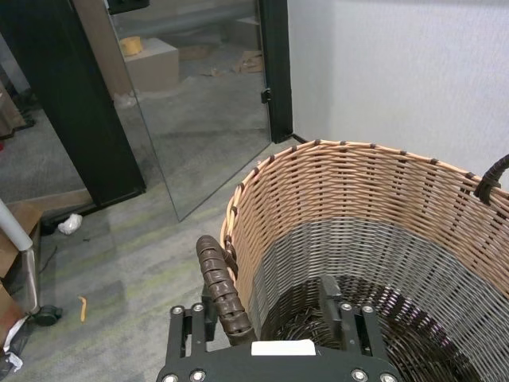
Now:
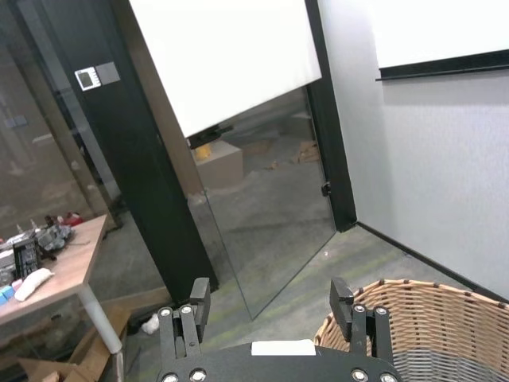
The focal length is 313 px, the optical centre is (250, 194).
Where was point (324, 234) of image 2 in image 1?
[258, 144]
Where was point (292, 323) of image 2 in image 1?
[220, 225]
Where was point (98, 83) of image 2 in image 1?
out of view
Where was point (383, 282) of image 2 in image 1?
[319, 140]
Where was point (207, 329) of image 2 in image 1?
[132, 231]
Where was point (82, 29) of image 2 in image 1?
out of view
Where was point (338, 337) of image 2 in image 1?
[264, 190]
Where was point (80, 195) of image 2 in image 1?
out of view
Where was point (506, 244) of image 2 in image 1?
[424, 156]
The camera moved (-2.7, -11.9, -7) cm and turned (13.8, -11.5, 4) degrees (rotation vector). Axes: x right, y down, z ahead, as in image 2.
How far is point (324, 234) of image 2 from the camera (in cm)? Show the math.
Match in image 1: (258, 144)
Lens distortion: small
Without the rotation = (258, 144) rotated by (-13.8, 11.5, -4) degrees = (321, 217)
Parallax in y = 217 - 234 = -17 px
Pixels from centre = 217 - 194 = 23 px
Depth = (focal length * move down - pixels from centre * move ahead) / parallax = (313 * (-11.9) - 23 * (-7)) / (-17) = (-3724.7 - (-161)) / (-17) = -3563.7 / (-17) = 209.6 cm
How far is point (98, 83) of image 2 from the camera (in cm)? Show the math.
Match in image 1: out of view, so can't triangulate
Estimated depth ≈ 146.8 cm
